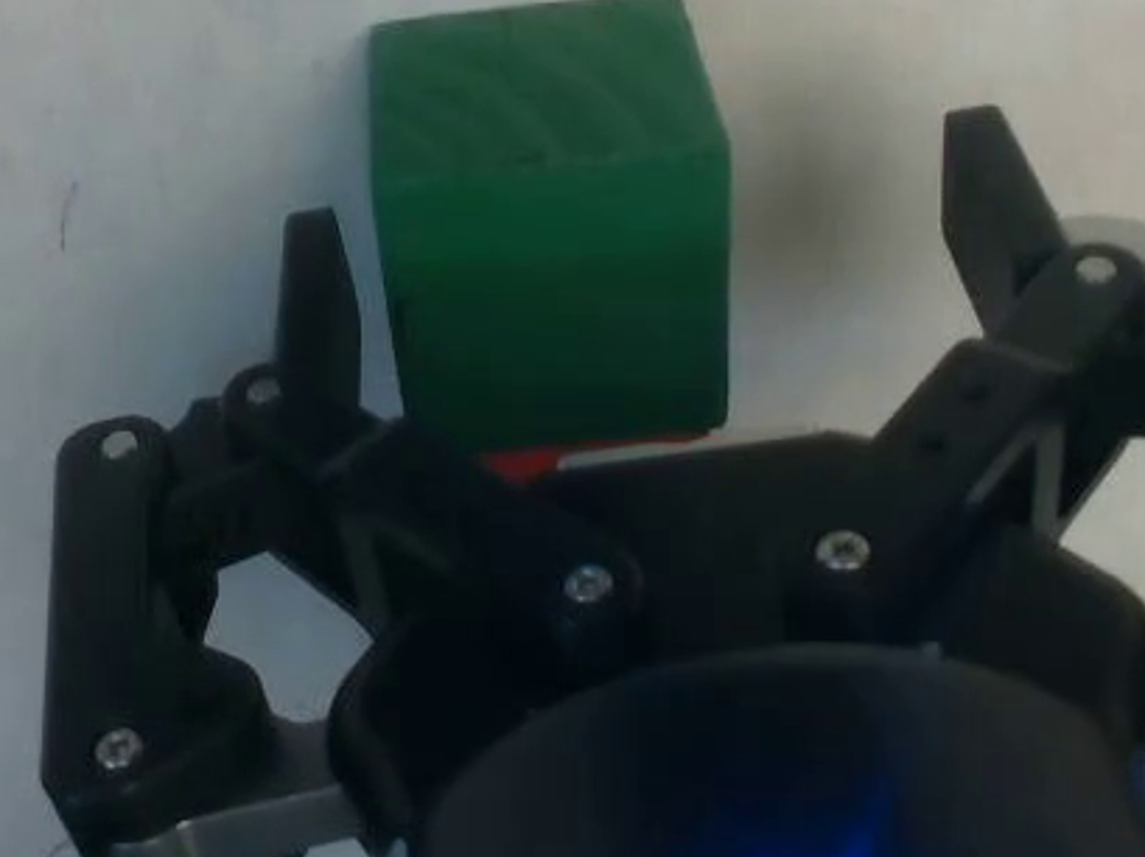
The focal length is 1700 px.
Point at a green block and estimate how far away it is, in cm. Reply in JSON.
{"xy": [552, 149], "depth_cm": 22.4}
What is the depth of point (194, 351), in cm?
30.1
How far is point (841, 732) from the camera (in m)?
0.115
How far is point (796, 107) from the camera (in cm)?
27.5
